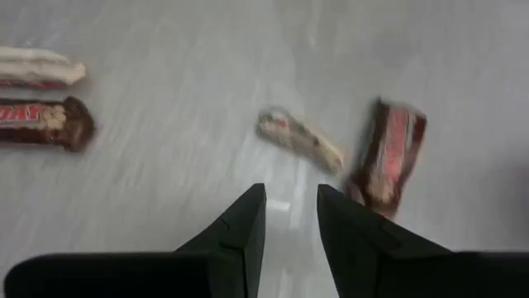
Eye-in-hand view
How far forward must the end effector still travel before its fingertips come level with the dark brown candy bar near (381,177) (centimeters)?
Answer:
Roughly 7.6 cm.
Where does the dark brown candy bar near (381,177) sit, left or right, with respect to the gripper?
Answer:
Going by the photo, right.
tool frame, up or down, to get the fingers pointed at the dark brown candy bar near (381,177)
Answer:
Move the gripper down.
